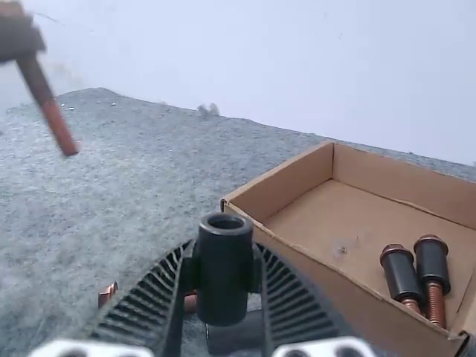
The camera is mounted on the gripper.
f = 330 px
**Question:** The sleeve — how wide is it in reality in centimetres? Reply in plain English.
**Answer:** Roughly 2.0 cm.

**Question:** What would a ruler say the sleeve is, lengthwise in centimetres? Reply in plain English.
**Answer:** I make the sleeve about 3.8 cm.

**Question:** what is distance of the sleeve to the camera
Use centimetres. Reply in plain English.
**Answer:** About 11.0 cm from the camera.

